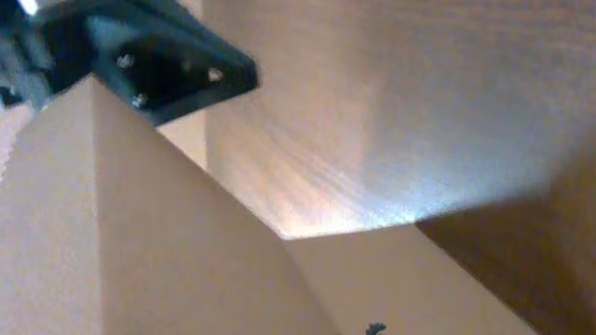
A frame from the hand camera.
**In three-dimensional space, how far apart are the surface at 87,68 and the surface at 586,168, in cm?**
24.2 cm.

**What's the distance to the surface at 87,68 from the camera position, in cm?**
25.3 cm.

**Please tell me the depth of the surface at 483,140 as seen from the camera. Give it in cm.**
25.4 cm.

